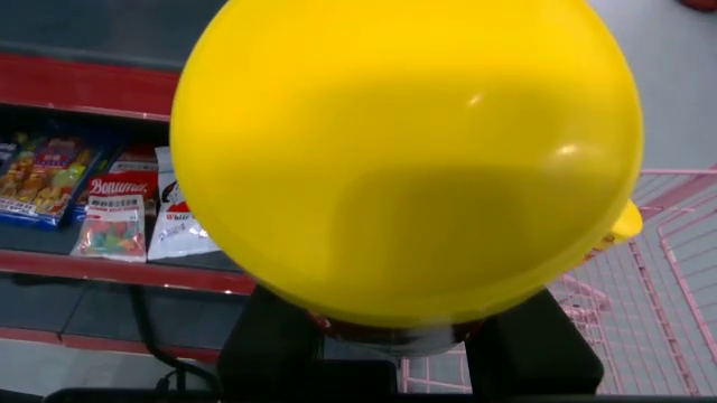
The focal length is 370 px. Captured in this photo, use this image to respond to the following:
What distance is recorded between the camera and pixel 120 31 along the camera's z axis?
31.6 centimetres

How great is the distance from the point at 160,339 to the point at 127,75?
0.869m

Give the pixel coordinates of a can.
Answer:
[409, 157]

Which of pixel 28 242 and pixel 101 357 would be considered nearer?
pixel 28 242

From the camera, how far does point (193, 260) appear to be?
648 millimetres

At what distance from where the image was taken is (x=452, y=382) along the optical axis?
98.3 cm

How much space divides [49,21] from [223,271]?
42.9 centimetres

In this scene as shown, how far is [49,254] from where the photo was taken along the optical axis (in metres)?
0.636

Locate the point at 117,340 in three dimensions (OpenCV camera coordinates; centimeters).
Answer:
(-61.2, 35.0, 94.6)

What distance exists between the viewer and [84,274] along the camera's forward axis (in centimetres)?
65.5

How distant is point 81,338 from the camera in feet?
3.114

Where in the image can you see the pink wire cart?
(678, 279)

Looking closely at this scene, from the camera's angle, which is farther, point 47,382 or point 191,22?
point 47,382

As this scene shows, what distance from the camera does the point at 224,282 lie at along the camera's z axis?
2.146 ft

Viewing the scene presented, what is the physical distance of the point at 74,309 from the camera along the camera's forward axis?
97.5 cm

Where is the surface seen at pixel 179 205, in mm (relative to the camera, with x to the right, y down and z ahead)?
(-316, 2, 662)

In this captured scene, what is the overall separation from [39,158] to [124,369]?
578 millimetres

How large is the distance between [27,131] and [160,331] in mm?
552

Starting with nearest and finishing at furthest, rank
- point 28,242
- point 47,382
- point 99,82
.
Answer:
point 99,82, point 28,242, point 47,382
